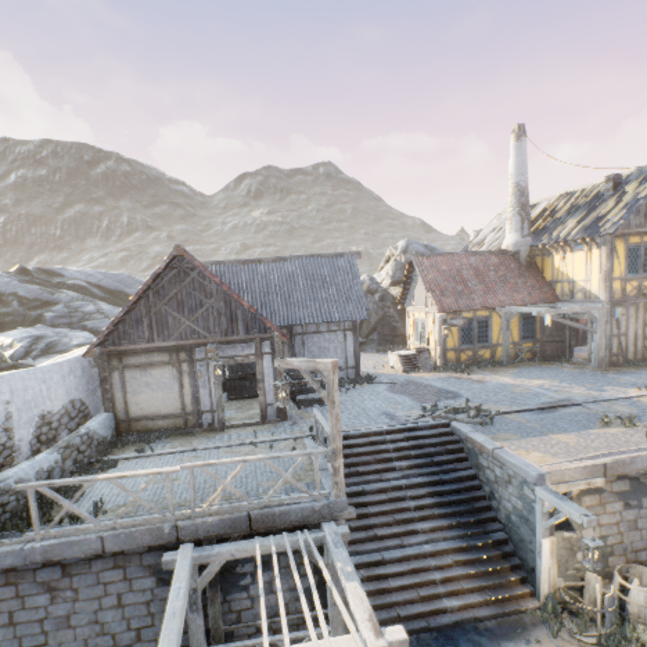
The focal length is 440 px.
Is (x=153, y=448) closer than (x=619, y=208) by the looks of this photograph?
Yes

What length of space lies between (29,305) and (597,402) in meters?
30.6

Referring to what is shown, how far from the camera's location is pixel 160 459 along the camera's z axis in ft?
40.0

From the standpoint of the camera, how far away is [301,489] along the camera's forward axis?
905 cm

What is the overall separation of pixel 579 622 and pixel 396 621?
4.04 metres

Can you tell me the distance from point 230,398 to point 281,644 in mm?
11086

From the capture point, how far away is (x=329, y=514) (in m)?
9.12

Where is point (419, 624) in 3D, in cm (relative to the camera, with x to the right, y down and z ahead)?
(214, 676, 959)

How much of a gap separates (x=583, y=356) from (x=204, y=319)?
19.8 m

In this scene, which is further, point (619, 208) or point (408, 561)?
point (619, 208)

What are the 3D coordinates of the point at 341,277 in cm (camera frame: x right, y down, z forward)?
(82, -210, 2128)

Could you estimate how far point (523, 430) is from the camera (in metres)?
13.0

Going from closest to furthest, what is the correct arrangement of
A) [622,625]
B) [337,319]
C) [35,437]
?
[622,625] → [35,437] → [337,319]

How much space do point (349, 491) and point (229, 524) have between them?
4.17m

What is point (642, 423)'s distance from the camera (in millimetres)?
12879

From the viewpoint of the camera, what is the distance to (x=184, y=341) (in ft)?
45.8

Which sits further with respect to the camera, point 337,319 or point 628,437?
point 337,319

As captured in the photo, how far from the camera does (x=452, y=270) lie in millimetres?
23310

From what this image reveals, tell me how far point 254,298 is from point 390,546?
12.3 m

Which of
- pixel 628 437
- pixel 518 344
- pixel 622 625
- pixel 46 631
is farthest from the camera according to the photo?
pixel 518 344

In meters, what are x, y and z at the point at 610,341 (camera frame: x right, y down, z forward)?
(12.83, 0.88, 20.33)

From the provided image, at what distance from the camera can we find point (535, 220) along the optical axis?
2608cm

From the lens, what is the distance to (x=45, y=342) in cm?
2232
